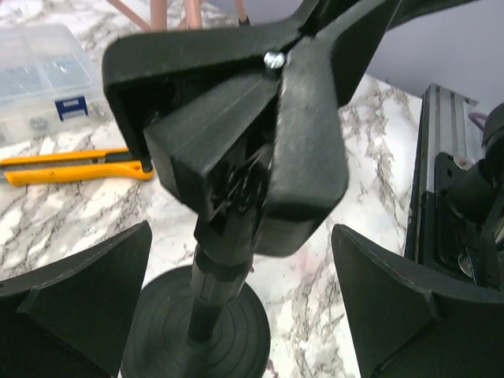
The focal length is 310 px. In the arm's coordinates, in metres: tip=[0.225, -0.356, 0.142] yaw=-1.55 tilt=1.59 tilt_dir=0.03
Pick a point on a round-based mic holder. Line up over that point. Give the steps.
Round-based mic holder: at (160, 350)
Going straight down, the gripper lands at: (213, 319)
Gap right in the picture ≈ -0.035 m
Gap up in the picture ≈ -0.028 m
Picture right, in the arm's axes = (cos(yaw), sin(yaw)) = (cos(-1.55), sin(-1.55)) = (0.021, -1.000)
Picture up, in the arm's axes = (-sin(yaw), cos(yaw)) = (1.000, 0.021)
Move = gap right × picture right + gap up × picture up = -0.035 × (0.021, -1.000) + (-0.028) × (1.000, 0.021) = (-0.029, 0.034) m
New position = tip + move = (0.225, -0.356) + (-0.029, 0.034) = (0.196, -0.322) m
Distance to move = √((-0.029)² + 0.034²) = 0.045 m
Lined up before the move (within 0.02 m)? 0.045 ≥ 0.02, so no
